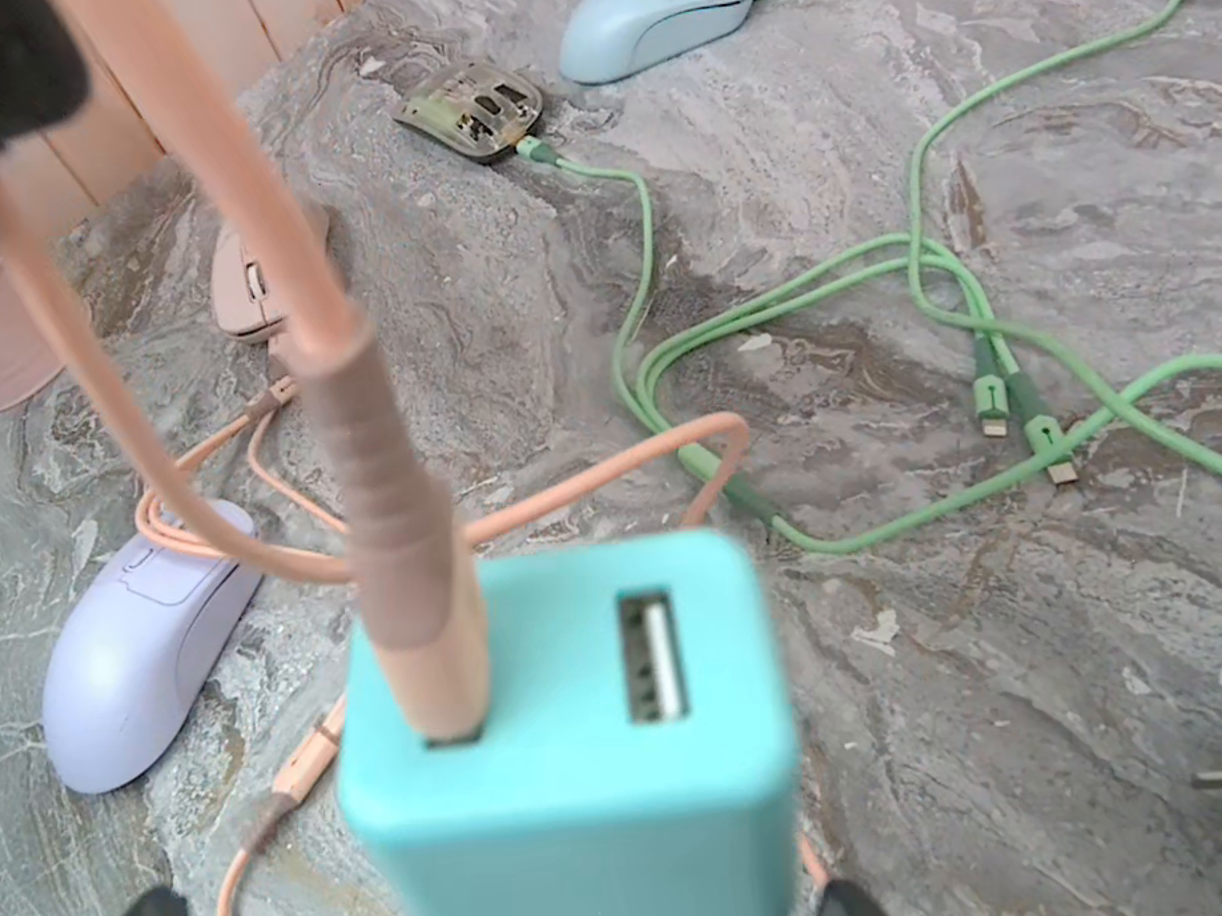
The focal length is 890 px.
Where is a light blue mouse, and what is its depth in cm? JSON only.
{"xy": [678, 1], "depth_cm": 46.6}
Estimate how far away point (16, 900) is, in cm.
31.3
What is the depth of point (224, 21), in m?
0.683
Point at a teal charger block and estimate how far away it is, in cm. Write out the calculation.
Pixel: (571, 800)
Edges: (340, 798), (794, 731)
Span in pixels = sqrt((794 - 340)^2 + (798 - 731)^2) = 459 px
Actual span: about 4.1 cm
Distance = focal length * actual span / span in pixels = 890 * 4.1 / 459 = 7.9 cm
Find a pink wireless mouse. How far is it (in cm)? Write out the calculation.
Pixel: (145, 634)
Edges: (64, 624), (194, 696)
Span in pixels = sqrt((194 - 64)^2 + (696 - 624)^2) = 149 px
Actual span: about 5.4 cm
Distance = focal length * actual span / span in pixels = 890 * 5.4 / 149 = 32.3 cm
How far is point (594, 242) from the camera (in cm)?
41.6
